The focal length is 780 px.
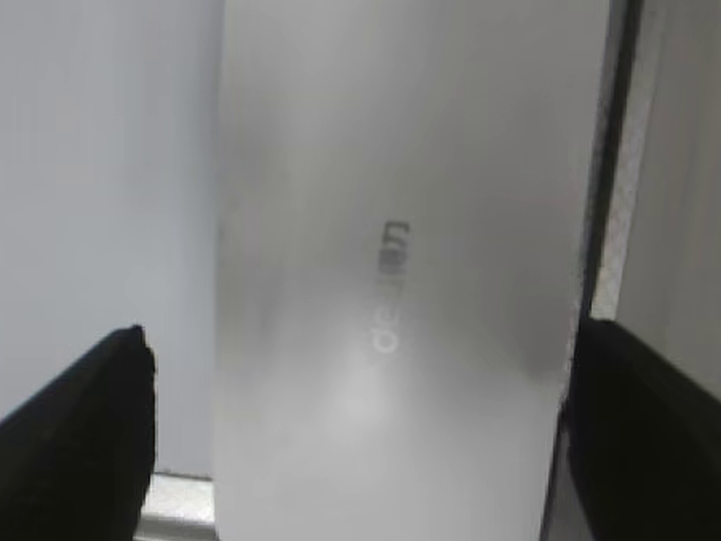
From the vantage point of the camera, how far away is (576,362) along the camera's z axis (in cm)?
11.9

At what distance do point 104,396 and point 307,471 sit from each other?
0.059 meters

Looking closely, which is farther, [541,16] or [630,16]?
[630,16]

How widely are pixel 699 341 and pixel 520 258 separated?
0.062 metres

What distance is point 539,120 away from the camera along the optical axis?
0.418ft

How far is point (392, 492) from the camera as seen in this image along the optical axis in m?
0.149

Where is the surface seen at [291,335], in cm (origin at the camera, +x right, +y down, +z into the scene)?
(-1.2, 1.1, 14.1)

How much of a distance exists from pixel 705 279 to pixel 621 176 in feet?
0.102

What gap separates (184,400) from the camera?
184 mm

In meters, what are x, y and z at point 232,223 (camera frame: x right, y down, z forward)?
(-0.022, -0.008, 0.136)

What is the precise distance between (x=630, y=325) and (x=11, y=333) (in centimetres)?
14.0

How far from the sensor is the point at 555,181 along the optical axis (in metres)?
0.130

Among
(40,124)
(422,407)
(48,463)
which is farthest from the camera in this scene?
(40,124)

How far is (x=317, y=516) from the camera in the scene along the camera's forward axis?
152 millimetres

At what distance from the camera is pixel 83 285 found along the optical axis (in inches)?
7.06

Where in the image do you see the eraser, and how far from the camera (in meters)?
(413, 224), 0.134 meters

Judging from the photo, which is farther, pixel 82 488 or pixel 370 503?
pixel 370 503

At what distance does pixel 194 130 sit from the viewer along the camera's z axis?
16.6 centimetres
